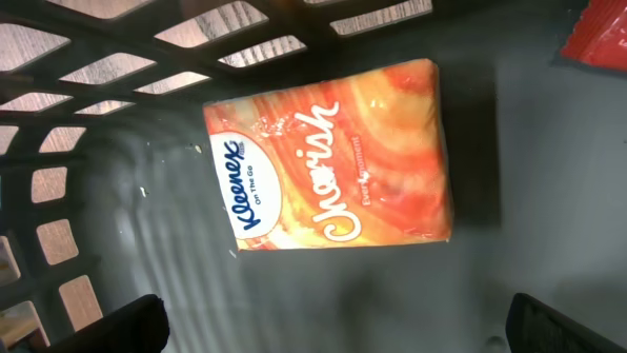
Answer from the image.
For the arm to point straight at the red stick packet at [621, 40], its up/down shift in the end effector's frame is 69 millimeters up.
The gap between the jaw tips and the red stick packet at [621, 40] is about 100 millimeters.
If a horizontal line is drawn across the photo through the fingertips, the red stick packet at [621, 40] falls above it.
